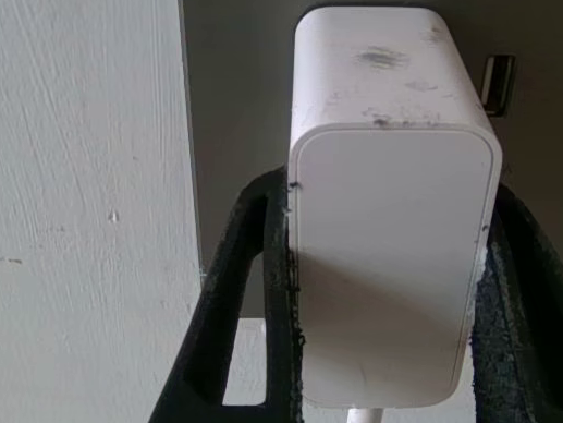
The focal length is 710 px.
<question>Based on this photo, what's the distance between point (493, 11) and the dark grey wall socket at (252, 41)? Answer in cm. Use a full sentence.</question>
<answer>Taking depth into account, point (493, 11) and the dark grey wall socket at (252, 41) are 4.6 cm apart.</answer>
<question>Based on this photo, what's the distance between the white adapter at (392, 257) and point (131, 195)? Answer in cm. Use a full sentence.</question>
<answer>Taking depth into account, the white adapter at (392, 257) and point (131, 195) are 7.9 cm apart.</answer>
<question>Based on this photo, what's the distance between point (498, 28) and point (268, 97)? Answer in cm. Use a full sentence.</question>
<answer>Taking depth into account, point (498, 28) and point (268, 97) are 4.6 cm apart.</answer>
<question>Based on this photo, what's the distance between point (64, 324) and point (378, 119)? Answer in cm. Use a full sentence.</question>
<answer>Taking depth into account, point (64, 324) and point (378, 119) are 12.4 cm apart.</answer>
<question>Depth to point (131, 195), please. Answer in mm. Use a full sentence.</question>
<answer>The estimated depth of point (131, 195) from the camera is 166 mm.</answer>
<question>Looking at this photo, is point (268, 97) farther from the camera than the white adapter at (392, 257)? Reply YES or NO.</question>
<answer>YES</answer>
